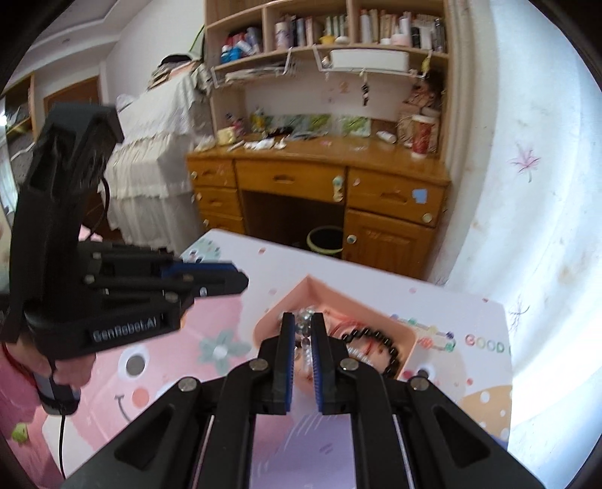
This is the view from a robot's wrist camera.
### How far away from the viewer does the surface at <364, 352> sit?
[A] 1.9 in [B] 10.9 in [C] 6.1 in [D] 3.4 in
B

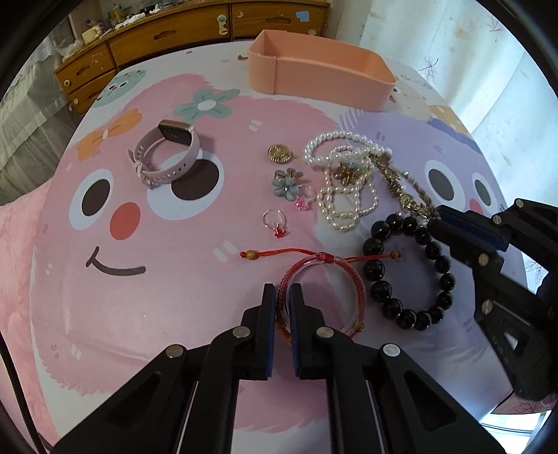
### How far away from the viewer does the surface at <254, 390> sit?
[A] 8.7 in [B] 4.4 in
B

